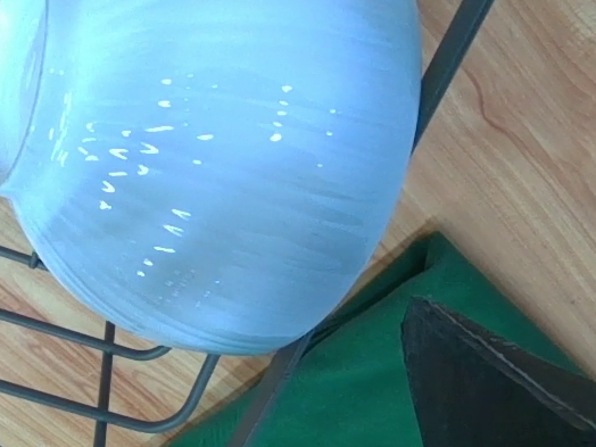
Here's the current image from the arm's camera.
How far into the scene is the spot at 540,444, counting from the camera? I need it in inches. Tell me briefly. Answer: Looks like 3.7 inches.
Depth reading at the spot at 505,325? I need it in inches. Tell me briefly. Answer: Looks like 11.6 inches.
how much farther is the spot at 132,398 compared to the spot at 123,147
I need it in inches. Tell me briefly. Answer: About 7.0 inches further away.
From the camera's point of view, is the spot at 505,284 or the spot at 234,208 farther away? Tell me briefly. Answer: The spot at 505,284 is the farther one.
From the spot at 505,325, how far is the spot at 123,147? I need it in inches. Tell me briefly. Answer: That's roughly 8.0 inches.
